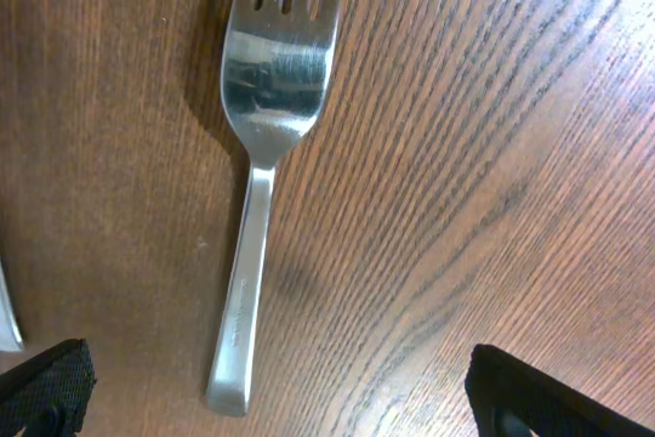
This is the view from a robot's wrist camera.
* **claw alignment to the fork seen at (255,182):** left: 7 millimeters, up: 29 millimeters
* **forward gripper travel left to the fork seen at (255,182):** 45 millimeters
